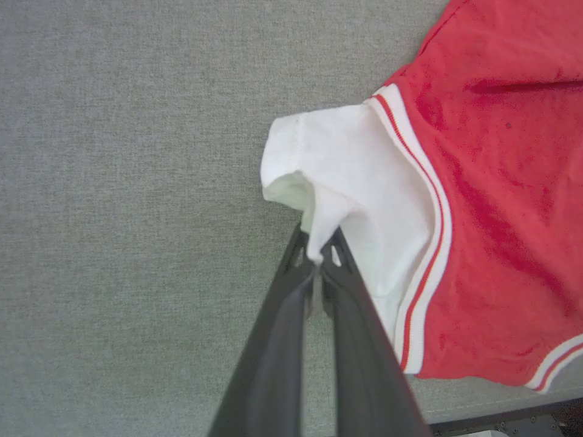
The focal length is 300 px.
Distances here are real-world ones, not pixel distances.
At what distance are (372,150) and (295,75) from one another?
6.2 cm

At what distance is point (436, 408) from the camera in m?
0.180

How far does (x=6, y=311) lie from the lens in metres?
0.157

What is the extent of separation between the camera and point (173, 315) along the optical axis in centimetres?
16.0

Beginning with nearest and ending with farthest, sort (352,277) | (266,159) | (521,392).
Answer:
(352,277)
(266,159)
(521,392)

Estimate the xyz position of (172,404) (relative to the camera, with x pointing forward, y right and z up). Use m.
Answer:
(0.163, -0.064, -0.100)

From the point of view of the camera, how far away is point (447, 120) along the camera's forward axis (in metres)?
0.164

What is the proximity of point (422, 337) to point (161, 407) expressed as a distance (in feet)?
0.477

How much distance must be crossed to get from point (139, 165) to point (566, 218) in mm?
247

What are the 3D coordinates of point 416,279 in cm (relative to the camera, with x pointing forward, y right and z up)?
(15.6, 6.7, -3.2)

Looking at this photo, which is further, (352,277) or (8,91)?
(8,91)

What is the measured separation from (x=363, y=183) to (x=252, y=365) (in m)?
0.117

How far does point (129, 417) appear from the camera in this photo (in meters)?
0.163

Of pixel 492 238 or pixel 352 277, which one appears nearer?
pixel 352 277

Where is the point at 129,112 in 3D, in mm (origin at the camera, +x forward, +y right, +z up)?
(163, -89, 58)

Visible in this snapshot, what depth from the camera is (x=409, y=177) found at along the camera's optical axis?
15.9 cm

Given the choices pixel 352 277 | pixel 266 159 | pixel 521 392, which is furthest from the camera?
pixel 521 392

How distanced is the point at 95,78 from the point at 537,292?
0.918 feet

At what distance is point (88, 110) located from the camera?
0.533ft

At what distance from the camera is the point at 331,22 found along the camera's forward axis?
0.550 feet

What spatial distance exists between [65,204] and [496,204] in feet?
0.768

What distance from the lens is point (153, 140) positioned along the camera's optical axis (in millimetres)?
162

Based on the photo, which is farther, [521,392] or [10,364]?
[521,392]
